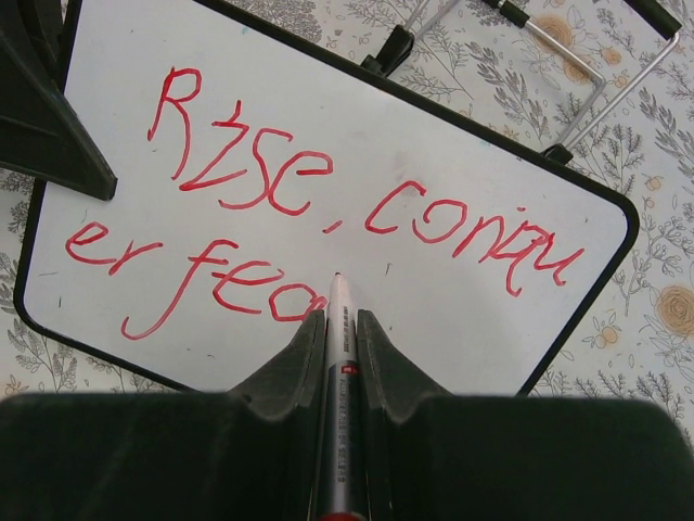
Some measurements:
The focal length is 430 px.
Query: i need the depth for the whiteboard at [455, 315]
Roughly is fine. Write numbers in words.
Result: Twenty-two centimetres
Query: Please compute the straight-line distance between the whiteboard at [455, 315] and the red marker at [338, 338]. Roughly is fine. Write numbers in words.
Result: Eleven centimetres
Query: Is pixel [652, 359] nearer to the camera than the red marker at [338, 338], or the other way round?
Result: The red marker at [338, 338]
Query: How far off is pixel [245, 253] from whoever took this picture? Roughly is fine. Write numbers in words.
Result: Twenty-two centimetres
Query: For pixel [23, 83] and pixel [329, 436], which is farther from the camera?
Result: Pixel [23, 83]
